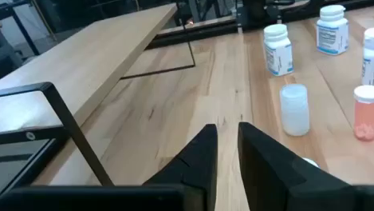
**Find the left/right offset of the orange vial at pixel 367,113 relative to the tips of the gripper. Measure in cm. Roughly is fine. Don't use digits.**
Seventeen centimetres right.

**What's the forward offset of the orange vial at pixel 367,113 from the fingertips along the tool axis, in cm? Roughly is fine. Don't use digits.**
Sixteen centimetres.

